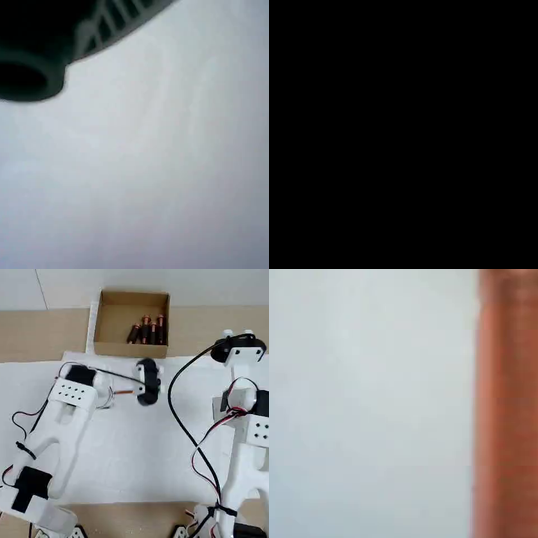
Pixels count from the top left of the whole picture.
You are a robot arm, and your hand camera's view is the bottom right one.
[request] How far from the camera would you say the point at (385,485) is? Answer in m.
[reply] 0.193 m
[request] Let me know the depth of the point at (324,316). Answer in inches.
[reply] 6.6 in
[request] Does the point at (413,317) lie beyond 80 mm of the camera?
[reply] Yes
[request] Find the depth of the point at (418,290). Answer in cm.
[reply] 15.8 cm
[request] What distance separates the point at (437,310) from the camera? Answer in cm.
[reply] 15.9 cm
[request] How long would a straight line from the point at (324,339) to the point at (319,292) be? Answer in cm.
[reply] 1.7 cm
